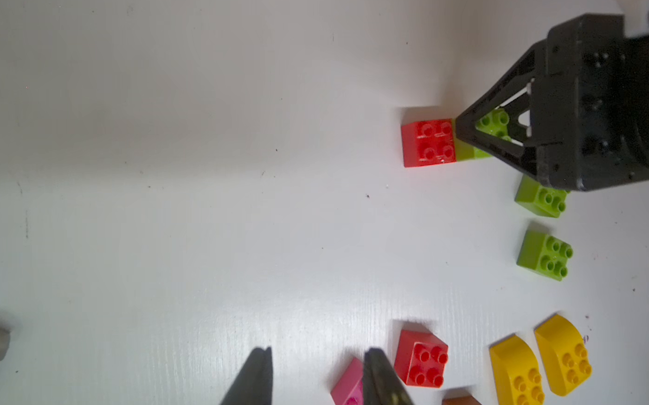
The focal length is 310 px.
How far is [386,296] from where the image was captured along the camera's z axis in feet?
0.82

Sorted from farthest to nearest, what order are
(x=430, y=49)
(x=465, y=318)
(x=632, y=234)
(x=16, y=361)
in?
(x=632, y=234) > (x=465, y=318) > (x=430, y=49) > (x=16, y=361)

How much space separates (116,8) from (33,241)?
0.462ft

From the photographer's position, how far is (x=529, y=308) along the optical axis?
29.6 cm

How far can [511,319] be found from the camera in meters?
0.29

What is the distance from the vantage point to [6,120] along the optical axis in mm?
173

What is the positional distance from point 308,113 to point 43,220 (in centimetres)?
17.6

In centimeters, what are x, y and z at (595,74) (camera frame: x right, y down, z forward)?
(12.2, -5.4, 14.0)

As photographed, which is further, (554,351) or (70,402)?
(554,351)

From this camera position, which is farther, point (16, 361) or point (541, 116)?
point (16, 361)

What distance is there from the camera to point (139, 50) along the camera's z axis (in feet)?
0.62

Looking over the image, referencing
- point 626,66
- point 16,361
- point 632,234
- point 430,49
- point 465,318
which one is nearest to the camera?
point 626,66

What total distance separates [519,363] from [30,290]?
36.1cm

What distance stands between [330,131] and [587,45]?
146 mm

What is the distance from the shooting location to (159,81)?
0.637 ft

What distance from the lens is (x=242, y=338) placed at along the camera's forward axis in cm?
22.1

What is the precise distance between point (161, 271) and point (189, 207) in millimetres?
43

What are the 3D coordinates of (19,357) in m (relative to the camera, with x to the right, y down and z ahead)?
(-0.180, 0.085, 0.183)

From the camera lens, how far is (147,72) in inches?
7.55

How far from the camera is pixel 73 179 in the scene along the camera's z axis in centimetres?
18.4

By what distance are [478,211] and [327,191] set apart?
13.8cm

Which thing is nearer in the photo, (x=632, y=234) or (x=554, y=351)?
(x=554, y=351)

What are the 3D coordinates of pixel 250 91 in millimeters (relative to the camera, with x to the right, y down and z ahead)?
(-51, -72, 211)
